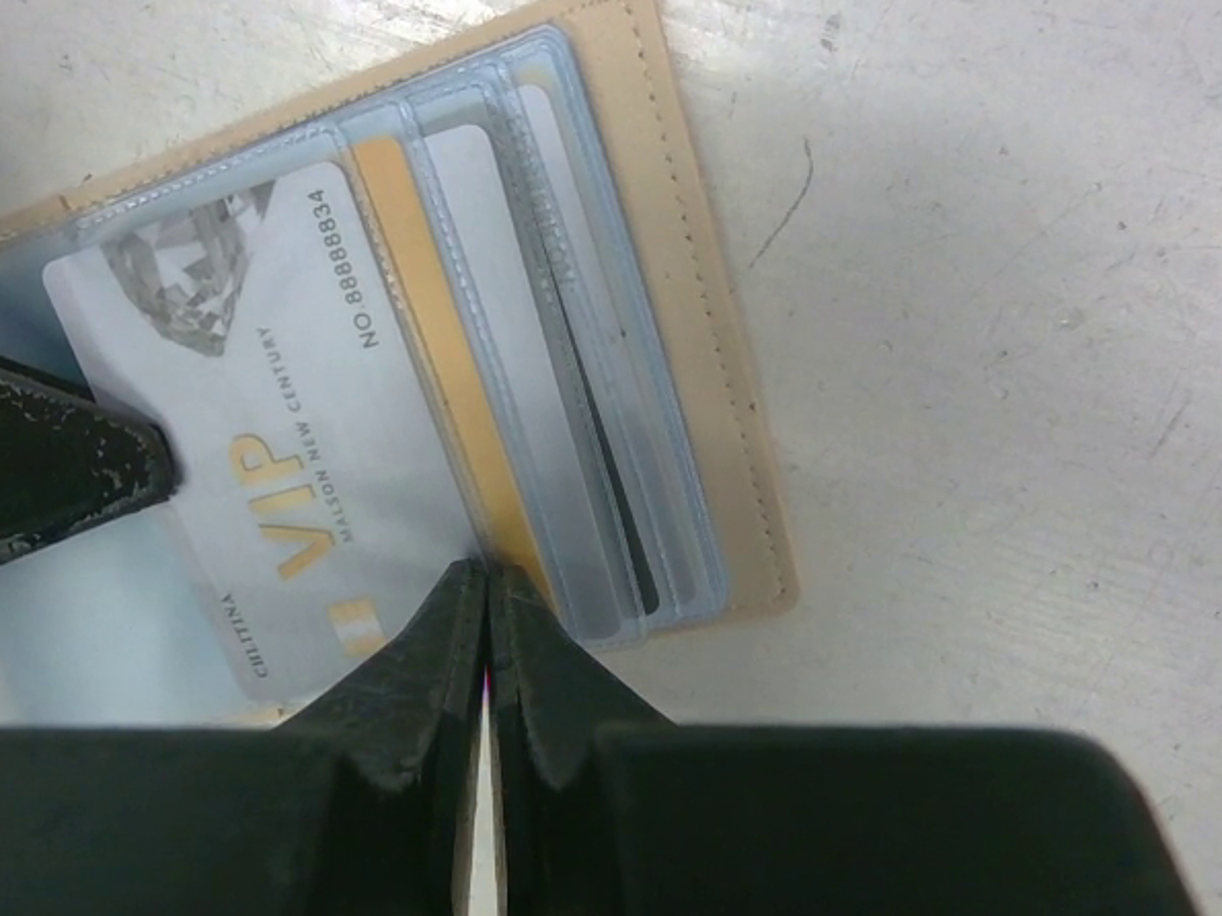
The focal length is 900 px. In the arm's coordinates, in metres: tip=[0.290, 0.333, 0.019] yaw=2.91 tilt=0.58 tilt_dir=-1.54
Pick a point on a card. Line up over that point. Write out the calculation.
Card: pixel (226, 313)
Spot straight below the gripper: (495, 550)
Gap right in the image: about -0.043 m
Gap up in the image: about 0.042 m
Image right, in the arm's axes = (cos(yaw), sin(yaw)) = (cos(2.91), sin(2.91)) = (-0.973, 0.230)
Image up, in the arm's axes = (-sin(yaw), cos(yaw)) = (-0.230, -0.973)
Move = gap right * image right + gap up * image up = -0.043 * (-0.973, 0.230) + 0.042 * (-0.230, -0.973) = (0.032, -0.051) m
New position = tip + move = (0.290, 0.333) + (0.032, -0.051) = (0.322, 0.282) m
Distance to move = sqrt(0.032^2 + (-0.051)^2) = 0.060 m
Lined up to begin with (within 0.02 m)? 0.060 >= 0.02, so no
